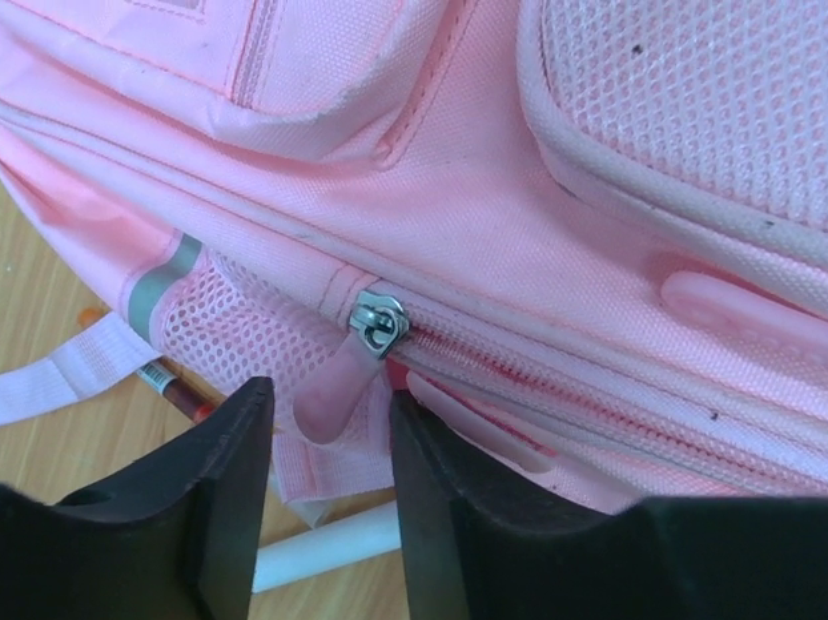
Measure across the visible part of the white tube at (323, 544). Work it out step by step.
Physical span ≈ 1.6 cm
Edge pixels: (318, 528), (331, 570)
Apparent span = √((331 − 318)² + (570 − 528)²) = 44 px
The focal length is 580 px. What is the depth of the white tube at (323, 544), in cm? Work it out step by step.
Depth = focal length × physical span / apparent span = 580 × 1.6 / 44 = 21.1 cm
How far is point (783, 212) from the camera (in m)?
0.08
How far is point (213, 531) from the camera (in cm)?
8.2
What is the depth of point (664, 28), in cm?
8.0
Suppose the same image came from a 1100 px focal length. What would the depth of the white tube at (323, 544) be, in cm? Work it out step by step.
Depth = focal length × physical span / apparent span = 1100 × 1.6 / 44 = 40.0 cm
